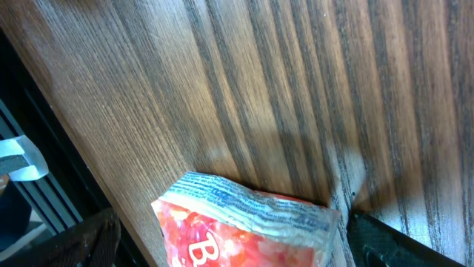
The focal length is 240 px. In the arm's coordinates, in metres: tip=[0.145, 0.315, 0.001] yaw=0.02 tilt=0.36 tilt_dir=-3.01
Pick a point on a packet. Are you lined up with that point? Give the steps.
Packet: at (234, 226)
Where the gripper would land: (234, 221)
Gap right in the picture ≈ 0.002 m
Gap up in the picture ≈ 0.005 m, ignoring height (the point only appears below the landing spot because of the viewpoint)
Picture right, in the arm's axes = (cos(yaw), sin(yaw)) = (cos(0.02), sin(0.02)) = (1.000, 0.020)
Picture up, in the arm's axes = (-sin(yaw), cos(yaw)) = (-0.020, 1.000)
Move = gap right × picture right + gap up × picture up = 0.002 × (1.000, 0.020) + 0.005 × (-0.020, 1.000) = (0.002, 0.005) m
New position = tip + move = (0.145, 0.315) + (0.002, 0.005) = (0.147, 0.320) m
Distance to move = √(0.002² + 0.005²) = 0.005 m
Lined up (within 0.02 m)? 0.005 < 0.02, so yes
